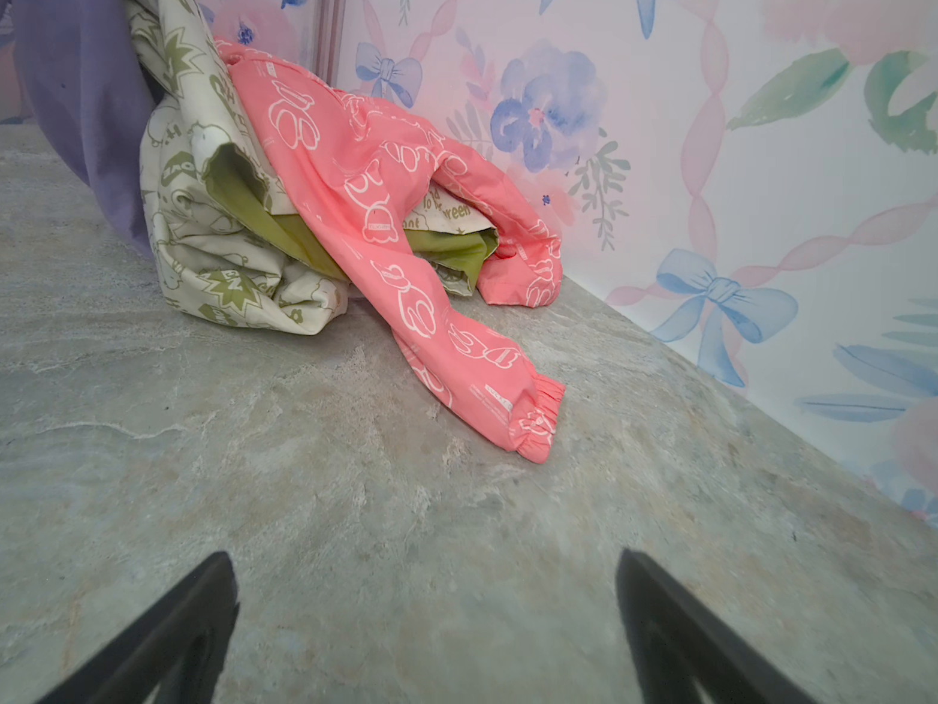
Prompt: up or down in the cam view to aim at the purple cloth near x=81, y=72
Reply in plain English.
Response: Up, in the camera frame.

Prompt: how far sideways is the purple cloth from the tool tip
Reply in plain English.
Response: 197 mm left to line up with the purple cloth.

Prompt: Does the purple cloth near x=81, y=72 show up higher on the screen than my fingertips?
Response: Yes.

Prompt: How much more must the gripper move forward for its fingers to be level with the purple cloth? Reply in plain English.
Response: 214 mm along the approach axis.

